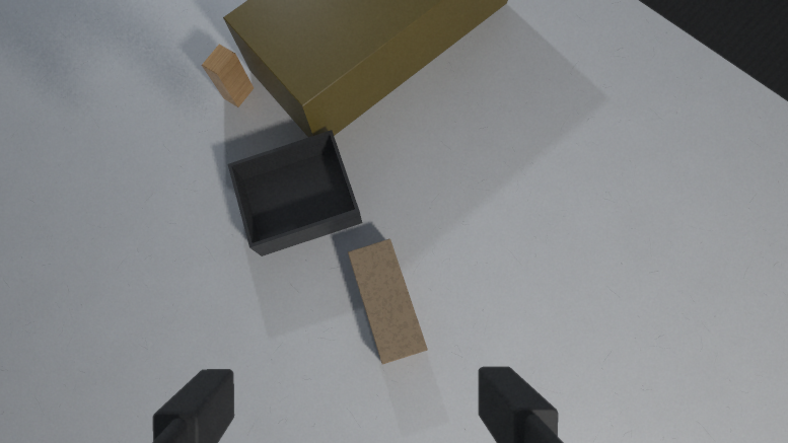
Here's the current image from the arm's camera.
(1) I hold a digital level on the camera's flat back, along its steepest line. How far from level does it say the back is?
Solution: About 17°.
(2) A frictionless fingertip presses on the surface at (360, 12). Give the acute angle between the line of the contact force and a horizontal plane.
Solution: About 90°.
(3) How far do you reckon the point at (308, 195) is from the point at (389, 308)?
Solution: About 139 mm.
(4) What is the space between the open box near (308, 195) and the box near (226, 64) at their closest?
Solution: About 79 mm.
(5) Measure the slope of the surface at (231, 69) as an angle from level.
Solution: About 90°.
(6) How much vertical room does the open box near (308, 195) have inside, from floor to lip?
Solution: About 33 mm.
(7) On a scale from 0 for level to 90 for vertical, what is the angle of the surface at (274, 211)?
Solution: About 0°.
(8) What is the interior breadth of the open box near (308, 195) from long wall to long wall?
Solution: About 78 mm.
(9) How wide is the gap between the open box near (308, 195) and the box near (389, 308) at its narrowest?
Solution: About 29 mm.
